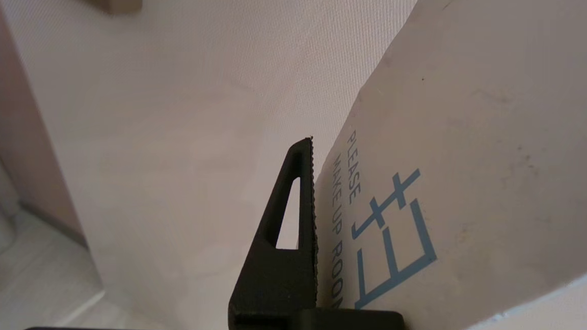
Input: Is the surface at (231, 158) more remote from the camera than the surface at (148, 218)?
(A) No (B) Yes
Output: (A) No
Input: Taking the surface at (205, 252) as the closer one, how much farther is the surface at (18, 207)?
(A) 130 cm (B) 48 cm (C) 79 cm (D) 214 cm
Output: (B) 48 cm
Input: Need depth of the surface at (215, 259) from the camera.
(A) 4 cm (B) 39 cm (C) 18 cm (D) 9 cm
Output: (B) 39 cm
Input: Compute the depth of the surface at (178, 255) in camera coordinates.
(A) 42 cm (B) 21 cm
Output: (A) 42 cm
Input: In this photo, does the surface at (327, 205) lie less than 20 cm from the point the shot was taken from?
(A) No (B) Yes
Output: (B) Yes
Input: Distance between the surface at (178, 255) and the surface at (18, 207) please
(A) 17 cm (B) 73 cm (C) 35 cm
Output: (B) 73 cm
